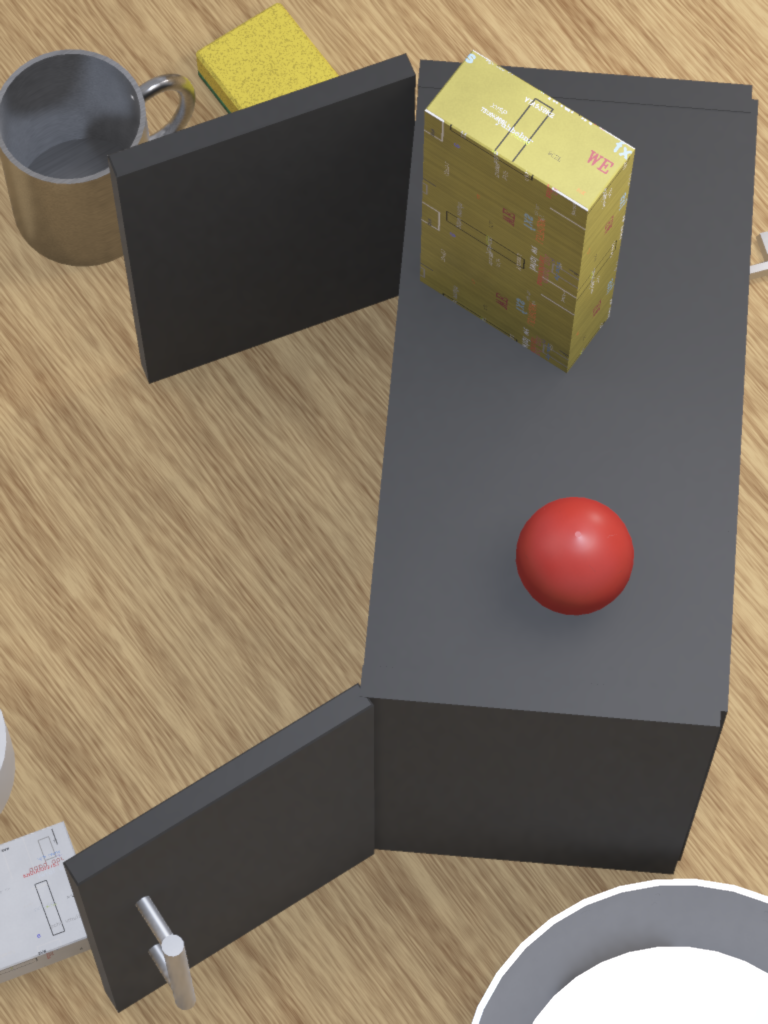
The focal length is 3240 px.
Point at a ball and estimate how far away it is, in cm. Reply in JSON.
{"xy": [574, 556], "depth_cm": 152.8}
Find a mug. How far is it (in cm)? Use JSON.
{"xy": [74, 140], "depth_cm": 196.4}
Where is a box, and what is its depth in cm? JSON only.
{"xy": [521, 210], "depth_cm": 150.1}
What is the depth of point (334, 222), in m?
1.806
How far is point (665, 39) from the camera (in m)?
1.996
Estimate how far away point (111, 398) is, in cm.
190.4
